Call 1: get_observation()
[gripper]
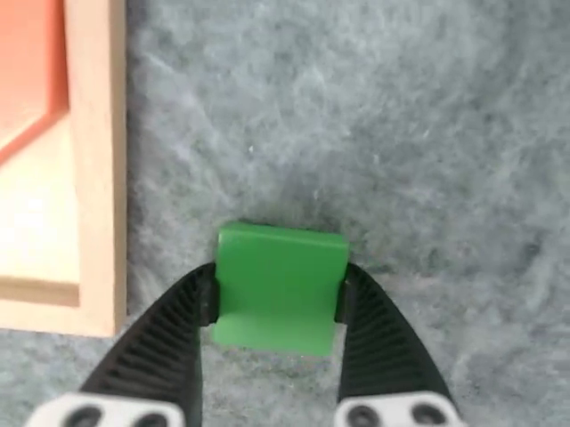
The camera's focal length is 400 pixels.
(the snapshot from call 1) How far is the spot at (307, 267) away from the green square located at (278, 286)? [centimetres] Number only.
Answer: 1.0
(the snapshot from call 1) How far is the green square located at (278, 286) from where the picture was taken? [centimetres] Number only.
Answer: 10.7
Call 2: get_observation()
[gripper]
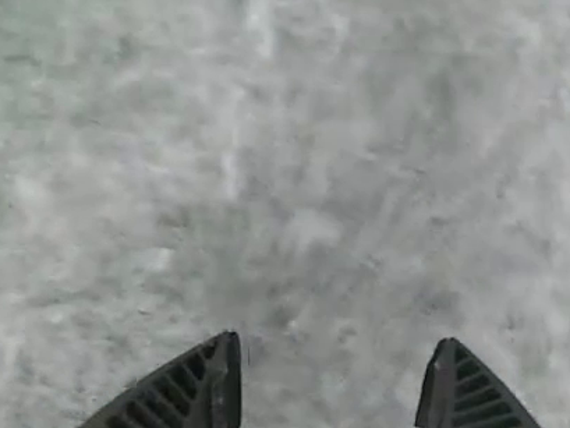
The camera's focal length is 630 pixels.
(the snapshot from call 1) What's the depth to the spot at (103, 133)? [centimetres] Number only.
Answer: 9.7
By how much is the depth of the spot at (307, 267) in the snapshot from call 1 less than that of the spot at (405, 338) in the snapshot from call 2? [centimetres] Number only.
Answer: 4.7
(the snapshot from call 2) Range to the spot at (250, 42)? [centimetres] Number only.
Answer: 14.8
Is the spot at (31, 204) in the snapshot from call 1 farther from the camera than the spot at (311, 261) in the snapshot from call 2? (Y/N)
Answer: N.
